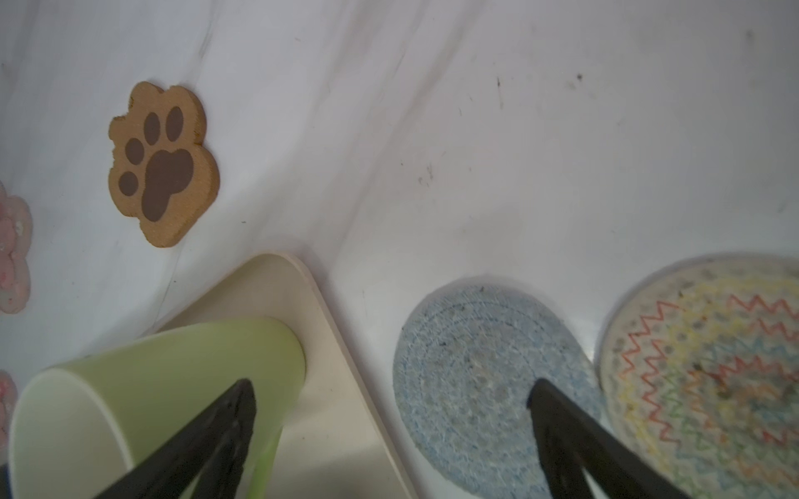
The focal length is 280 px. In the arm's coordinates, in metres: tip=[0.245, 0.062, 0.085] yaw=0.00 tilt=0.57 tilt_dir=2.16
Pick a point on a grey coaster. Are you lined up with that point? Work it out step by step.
Grey coaster: at (475, 359)
Spot straight below the gripper: (427, 327)
Error right in the picture ≈ 0.027 m
Error up in the picture ≈ -0.013 m
Picture right, in the arm's axes = (cos(yaw), sin(yaw)) = (cos(0.00), sin(0.00)) = (1.000, 0.000)
Picture up, in the arm's axes = (-sin(yaw), cos(yaw)) = (0.000, 1.000)
Move = error right × picture right + error up × picture up = 0.027 × (1.000, 0.000) + (-0.013) × (0.000, 1.000) = (0.027, -0.013) m
New position = tip + move = (0.245, 0.062) + (0.027, -0.013) = (0.272, 0.049) m
Length of the move = √(0.027² + (-0.013)²) = 0.030 m
Lined up (within 0.02 m)? 0.030 ≥ 0.02, so no
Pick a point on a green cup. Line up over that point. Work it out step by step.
Green cup: at (129, 389)
Spot straight below the gripper: (427, 327)
Error right in the picture ≈ -0.088 m
Error up in the picture ≈ 0.000 m
Picture right, in the arm's axes = (cos(yaw), sin(yaw)) = (cos(0.00), sin(0.00)) = (1.000, 0.000)
Picture up, in the arm's axes = (-sin(yaw), cos(yaw)) = (0.000, 1.000)
Move = error right × picture right + error up × picture up = -0.088 × (1.000, 0.000) + 0.000 × (0.000, 1.000) = (-0.088, 0.000) m
New position = tip + move = (0.245, 0.062) + (-0.088, 0.000) = (0.157, 0.062) m
Length of the move = √((-0.088)² + 0.000²) = 0.088 m
Already lined up (within 0.02 m)? 0.088 ≥ 0.02, so no
